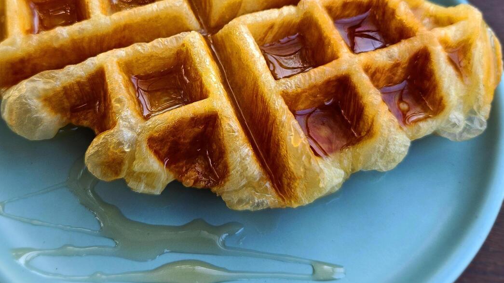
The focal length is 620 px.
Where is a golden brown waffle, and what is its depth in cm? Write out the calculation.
Pixel: (281, 94)
Opposite edges: (12, 128), (501, 63)
Apparent size = sqrt((501 - 12)^2 + (128 - 63)^2) = 493 px
Physical size ≈ 12.5 cm
Distance = focal length * physical size / apparent size = 620 * 12.5 / 493 = 15.7 cm
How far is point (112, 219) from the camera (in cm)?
15.4
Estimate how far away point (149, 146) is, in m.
0.147
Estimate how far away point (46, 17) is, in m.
0.173
